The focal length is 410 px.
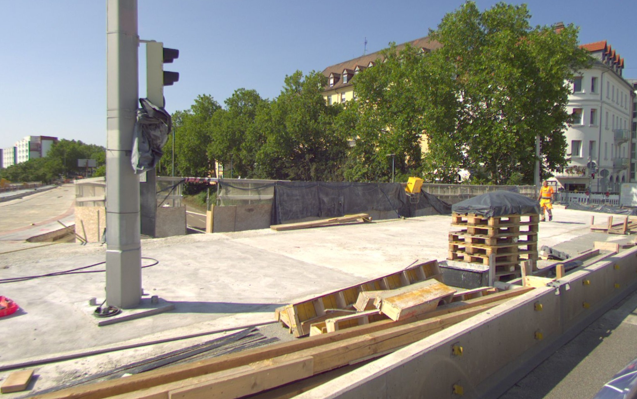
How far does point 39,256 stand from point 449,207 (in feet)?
62.4

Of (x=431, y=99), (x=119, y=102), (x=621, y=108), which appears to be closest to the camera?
(x=119, y=102)

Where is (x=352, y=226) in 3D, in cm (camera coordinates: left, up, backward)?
(-108, -83, -1336)

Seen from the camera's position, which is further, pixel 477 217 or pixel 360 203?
pixel 360 203

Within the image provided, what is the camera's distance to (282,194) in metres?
13.7

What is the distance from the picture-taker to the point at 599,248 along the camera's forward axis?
31.5ft

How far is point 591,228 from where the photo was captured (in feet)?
53.0

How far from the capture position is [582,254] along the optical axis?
8.69m

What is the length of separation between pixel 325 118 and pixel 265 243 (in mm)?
44781

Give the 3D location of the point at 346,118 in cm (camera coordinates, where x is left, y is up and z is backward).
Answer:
(-293, 822, -4329)

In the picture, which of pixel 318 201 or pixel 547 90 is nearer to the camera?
pixel 318 201

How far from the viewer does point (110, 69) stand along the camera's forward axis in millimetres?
4630

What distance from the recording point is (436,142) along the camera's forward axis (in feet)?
117

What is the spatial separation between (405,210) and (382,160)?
2016 centimetres

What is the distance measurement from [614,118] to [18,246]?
195 feet

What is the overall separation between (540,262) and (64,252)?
9.34m

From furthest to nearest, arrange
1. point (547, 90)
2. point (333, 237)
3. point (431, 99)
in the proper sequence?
point (431, 99) > point (547, 90) > point (333, 237)

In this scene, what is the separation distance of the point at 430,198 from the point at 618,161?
1759 inches

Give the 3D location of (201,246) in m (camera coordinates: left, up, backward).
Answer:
(2.52, -0.98, -8.67)

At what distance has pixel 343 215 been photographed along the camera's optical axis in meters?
16.0

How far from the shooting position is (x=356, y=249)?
9329 mm

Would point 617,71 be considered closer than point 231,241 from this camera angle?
No

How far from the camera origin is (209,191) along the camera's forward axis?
1196 cm
